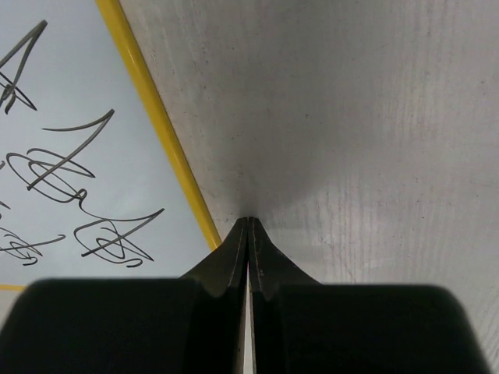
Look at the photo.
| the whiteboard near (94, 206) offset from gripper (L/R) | left 7.7 cm |
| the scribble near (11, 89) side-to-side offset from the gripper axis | left 9.1 cm |
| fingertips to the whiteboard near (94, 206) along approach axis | 0.9 cm |
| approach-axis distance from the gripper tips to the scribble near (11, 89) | 2.3 cm |
